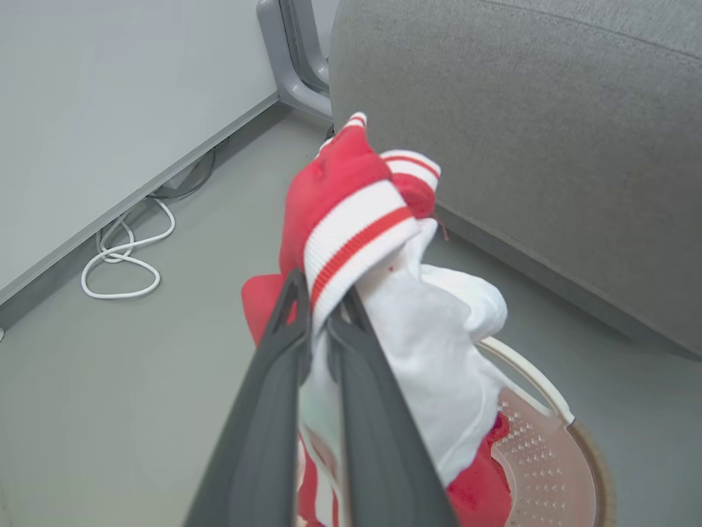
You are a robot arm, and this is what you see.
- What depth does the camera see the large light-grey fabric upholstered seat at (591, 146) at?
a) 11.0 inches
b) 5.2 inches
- a) 11.0 inches
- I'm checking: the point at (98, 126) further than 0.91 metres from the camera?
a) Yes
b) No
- b) No
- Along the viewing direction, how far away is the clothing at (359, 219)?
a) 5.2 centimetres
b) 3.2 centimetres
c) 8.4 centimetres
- c) 8.4 centimetres
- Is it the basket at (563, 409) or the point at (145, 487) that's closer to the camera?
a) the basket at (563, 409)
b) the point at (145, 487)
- a) the basket at (563, 409)
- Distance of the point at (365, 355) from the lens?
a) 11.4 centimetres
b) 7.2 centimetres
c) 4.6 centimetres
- b) 7.2 centimetres
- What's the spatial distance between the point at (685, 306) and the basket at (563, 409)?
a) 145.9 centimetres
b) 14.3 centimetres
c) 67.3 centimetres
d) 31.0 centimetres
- b) 14.3 centimetres
